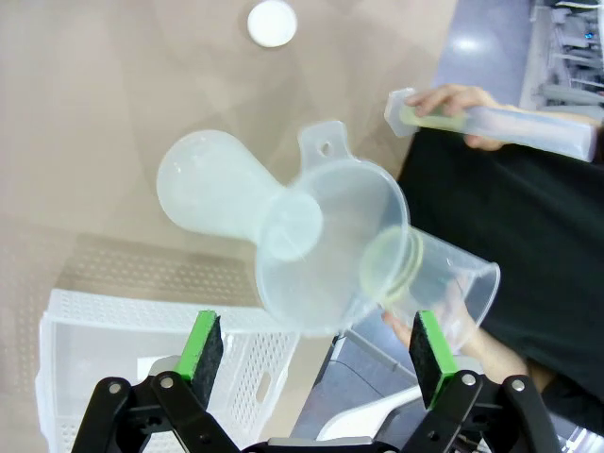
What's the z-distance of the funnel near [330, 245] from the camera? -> about 21.9 centimetres
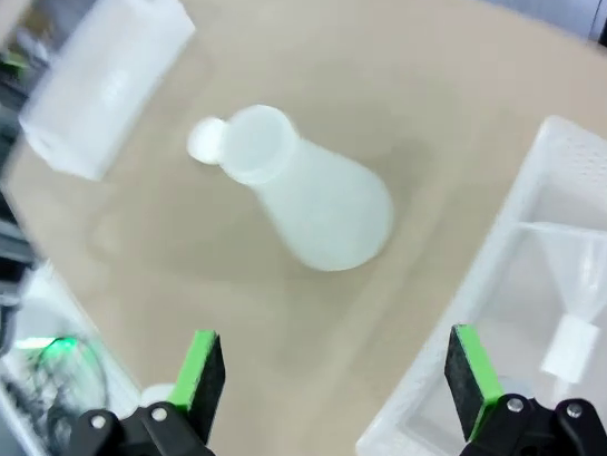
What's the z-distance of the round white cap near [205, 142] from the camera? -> about 46.0 centimetres
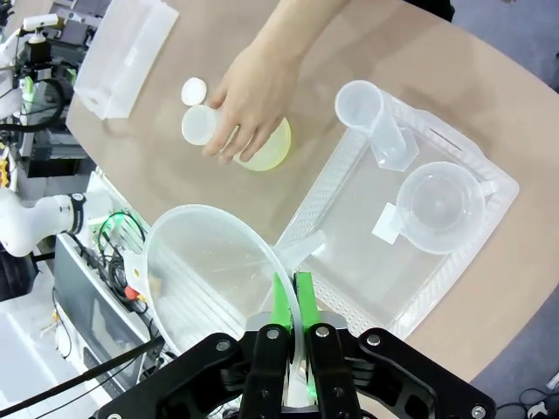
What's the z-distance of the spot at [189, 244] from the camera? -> about 16.8 centimetres
